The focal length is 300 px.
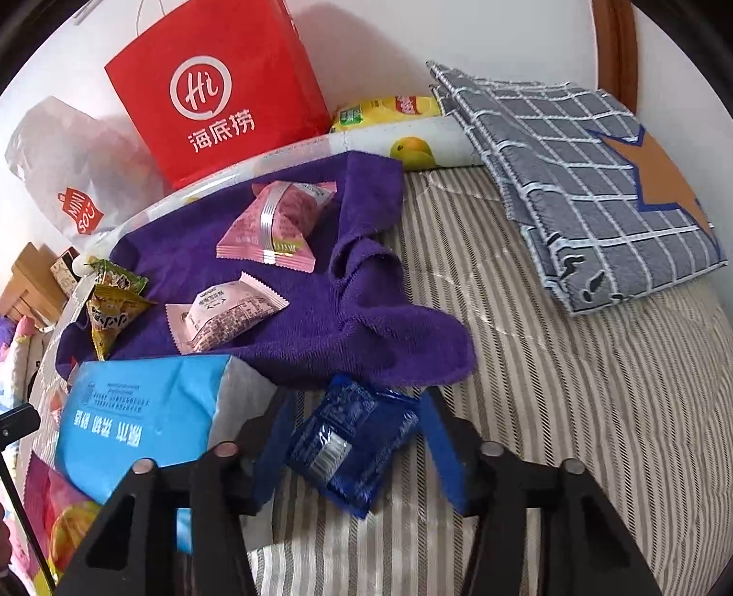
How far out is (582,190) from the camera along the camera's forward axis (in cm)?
16.9

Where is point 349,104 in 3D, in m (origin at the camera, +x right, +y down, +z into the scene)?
(-0.021, -0.267, 0.341)

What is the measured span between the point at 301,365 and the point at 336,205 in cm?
15.6

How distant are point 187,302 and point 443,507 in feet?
0.794

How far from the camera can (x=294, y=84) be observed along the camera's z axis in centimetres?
24.1

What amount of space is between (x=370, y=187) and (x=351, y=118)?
15.1 centimetres

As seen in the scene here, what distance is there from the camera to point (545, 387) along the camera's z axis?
128 millimetres

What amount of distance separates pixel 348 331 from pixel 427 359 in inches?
1.69

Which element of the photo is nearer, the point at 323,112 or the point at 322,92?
the point at 323,112

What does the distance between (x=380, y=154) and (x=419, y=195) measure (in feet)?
0.185

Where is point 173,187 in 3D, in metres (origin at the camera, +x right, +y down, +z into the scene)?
(-0.272, -0.164, 0.334)

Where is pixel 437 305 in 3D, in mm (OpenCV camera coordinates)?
(43, 4, 176)

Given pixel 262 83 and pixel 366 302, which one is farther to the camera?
pixel 262 83

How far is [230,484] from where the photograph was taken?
58 millimetres

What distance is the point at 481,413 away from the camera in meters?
0.129

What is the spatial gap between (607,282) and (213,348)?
0.787 feet

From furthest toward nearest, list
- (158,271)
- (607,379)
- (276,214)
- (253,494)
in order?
(158,271) → (276,214) → (607,379) → (253,494)

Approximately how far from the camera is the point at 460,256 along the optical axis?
198mm

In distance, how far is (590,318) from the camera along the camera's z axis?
0.145 m

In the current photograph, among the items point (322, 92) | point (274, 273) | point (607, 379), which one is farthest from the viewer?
point (322, 92)

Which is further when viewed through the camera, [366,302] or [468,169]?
[468,169]

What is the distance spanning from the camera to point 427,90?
347mm

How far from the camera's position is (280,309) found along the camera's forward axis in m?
0.192
